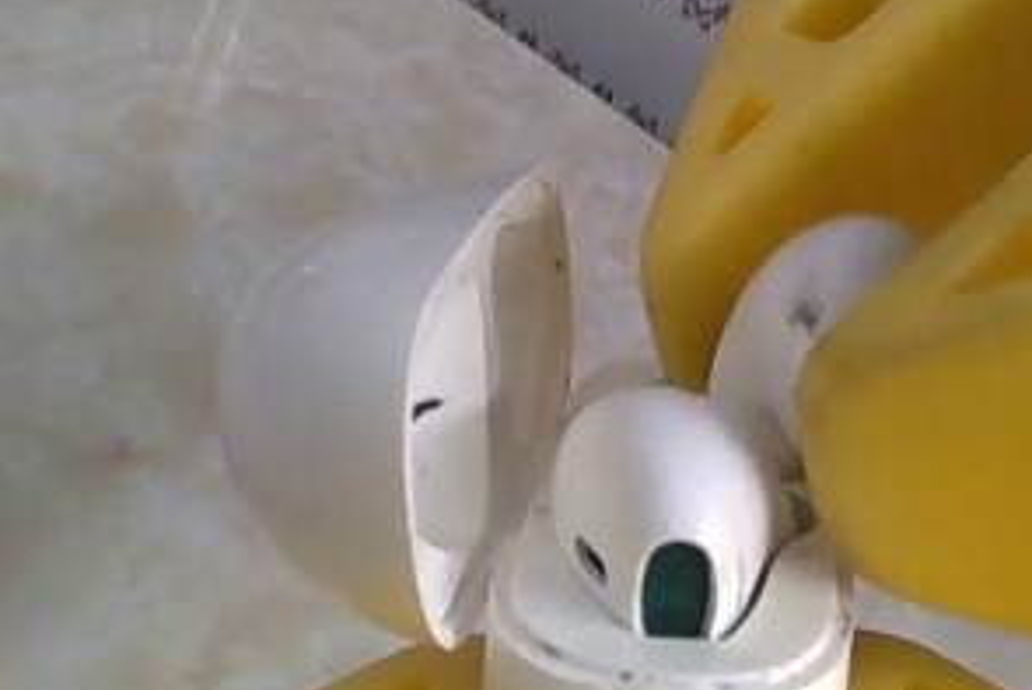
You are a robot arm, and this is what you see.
**If the lid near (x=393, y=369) were nudged slightly to the right from the camera's view, would the lid and the white earbud near (x=673, y=516) end up closer together or further apart?
a: closer together
b: further apart**
a

**Would 'it's to the left of the lid' be a correct hint for locating the white earbud near (x=673, y=516) in this photo?
a: yes
b: no**
b

